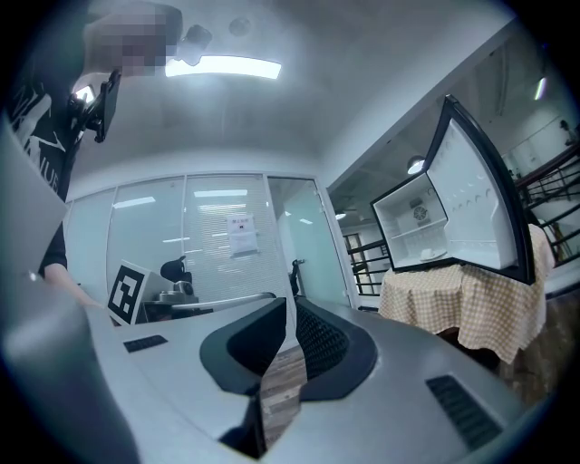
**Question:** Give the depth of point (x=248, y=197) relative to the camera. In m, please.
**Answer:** 1.76 m

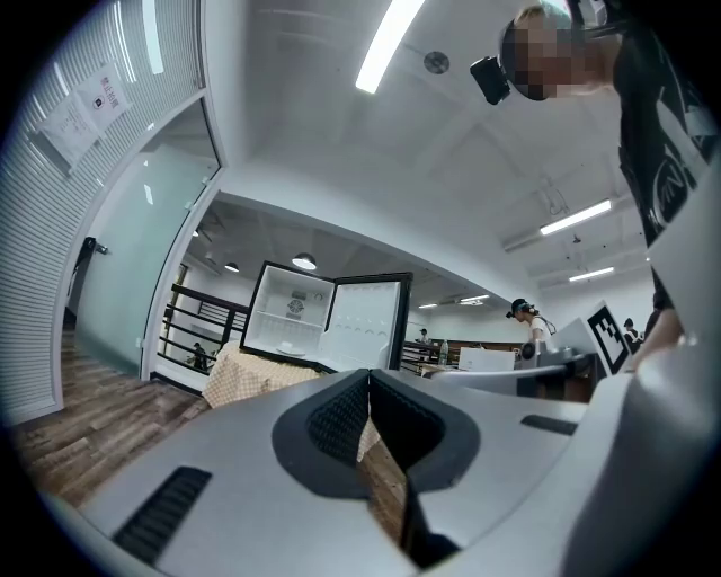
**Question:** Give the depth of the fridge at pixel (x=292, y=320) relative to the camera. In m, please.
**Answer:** 0.97 m

